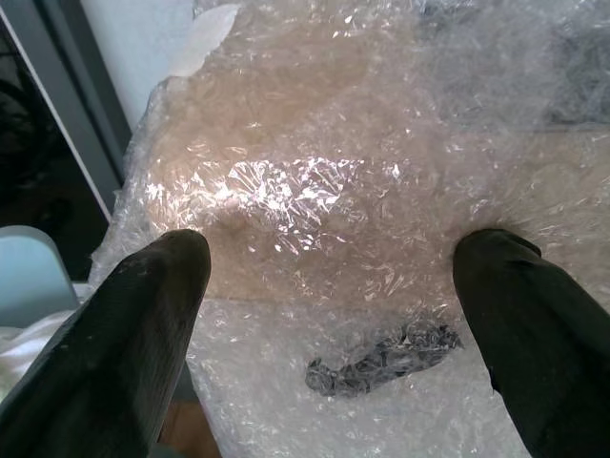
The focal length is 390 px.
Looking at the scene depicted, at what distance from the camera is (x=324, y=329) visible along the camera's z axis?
4.67 inches

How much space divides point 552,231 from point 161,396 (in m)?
0.10

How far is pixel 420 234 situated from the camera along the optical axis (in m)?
0.10

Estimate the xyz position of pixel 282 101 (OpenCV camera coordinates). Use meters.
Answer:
(-0.007, -0.033, 0.101)

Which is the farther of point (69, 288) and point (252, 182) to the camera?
point (69, 288)

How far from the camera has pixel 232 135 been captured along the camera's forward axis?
104mm

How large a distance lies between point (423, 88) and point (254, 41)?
0.161 ft

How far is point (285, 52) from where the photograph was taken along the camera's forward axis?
0.10 meters

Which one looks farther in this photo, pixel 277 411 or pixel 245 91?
pixel 277 411

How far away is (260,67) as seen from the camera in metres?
0.10

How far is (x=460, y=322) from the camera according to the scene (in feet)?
0.35

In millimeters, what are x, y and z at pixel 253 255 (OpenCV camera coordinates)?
(-16, 8, 111)

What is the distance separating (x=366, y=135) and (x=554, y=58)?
0.05 meters

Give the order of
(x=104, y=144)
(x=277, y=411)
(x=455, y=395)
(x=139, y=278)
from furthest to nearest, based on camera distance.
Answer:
(x=104, y=144) → (x=277, y=411) → (x=455, y=395) → (x=139, y=278)

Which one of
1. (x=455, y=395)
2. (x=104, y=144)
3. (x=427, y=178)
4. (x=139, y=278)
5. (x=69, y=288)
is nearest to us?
(x=139, y=278)

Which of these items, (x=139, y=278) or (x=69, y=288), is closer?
(x=139, y=278)

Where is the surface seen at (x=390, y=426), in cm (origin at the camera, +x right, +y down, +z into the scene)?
(3.1, 7.4, 14.3)

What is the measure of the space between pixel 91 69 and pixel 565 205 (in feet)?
2.18

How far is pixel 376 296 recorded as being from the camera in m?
0.11

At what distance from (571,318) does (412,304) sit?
49mm

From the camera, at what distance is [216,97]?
106mm

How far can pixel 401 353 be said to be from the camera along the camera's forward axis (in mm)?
114

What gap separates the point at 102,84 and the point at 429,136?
0.64 m
